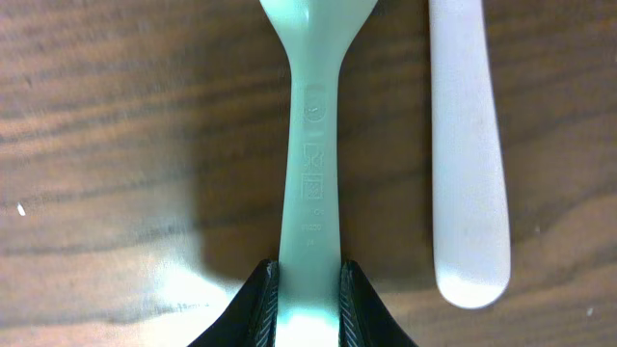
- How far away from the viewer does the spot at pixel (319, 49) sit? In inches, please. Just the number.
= 3
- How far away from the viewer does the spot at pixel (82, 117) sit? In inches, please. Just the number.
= 3
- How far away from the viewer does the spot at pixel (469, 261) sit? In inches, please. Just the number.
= 4
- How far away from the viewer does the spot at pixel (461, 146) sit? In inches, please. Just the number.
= 3
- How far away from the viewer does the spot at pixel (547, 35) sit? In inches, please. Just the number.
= 3
